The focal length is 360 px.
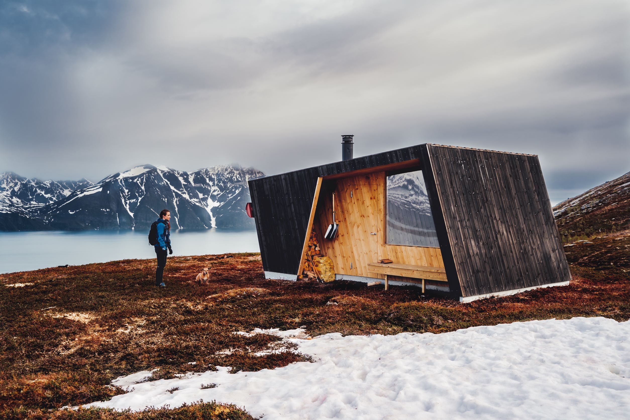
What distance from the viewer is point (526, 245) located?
9.02 m

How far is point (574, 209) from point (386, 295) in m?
29.7

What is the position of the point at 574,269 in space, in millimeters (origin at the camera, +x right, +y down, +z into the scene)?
(8571, 1976, 11867)

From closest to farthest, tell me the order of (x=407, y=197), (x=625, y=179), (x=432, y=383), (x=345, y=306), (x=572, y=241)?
1. (x=432, y=383)
2. (x=345, y=306)
3. (x=407, y=197)
4. (x=572, y=241)
5. (x=625, y=179)

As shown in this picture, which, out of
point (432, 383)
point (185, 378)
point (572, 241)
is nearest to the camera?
point (432, 383)

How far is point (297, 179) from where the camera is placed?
11164mm

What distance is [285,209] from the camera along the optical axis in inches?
459

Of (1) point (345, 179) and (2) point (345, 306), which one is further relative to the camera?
(1) point (345, 179)

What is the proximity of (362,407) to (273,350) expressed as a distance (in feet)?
7.60

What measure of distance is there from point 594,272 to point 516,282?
15.6 ft

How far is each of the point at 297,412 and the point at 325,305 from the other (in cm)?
484

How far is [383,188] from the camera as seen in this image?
1016cm

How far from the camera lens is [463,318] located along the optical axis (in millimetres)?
6574

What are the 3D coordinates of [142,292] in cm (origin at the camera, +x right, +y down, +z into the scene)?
(-489, 233, 1018)

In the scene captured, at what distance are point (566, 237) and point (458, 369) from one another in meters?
20.5

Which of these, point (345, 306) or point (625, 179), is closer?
point (345, 306)

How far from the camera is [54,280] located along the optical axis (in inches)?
485

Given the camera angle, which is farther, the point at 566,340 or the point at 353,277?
the point at 353,277

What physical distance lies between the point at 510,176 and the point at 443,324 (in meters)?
4.91

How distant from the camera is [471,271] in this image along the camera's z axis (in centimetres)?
795

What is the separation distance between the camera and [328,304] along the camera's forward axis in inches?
318

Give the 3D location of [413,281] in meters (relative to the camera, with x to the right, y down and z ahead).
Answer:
(2.74, 1.98, 9.98)

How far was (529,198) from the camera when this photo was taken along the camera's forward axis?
9430mm
